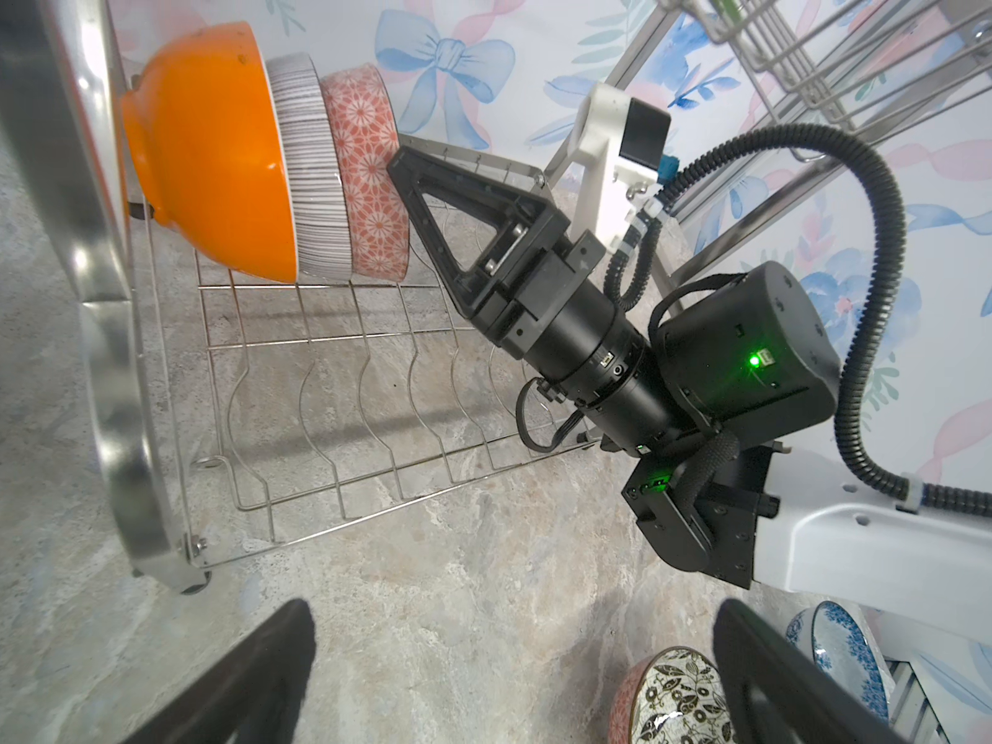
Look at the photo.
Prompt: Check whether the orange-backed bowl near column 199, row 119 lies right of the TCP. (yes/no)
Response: no

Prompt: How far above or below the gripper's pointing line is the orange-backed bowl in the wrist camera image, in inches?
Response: up: 4.0 inches

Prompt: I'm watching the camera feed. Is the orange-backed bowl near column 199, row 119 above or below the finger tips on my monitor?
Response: above

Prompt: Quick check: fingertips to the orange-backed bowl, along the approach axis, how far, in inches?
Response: approx. 5.7 inches

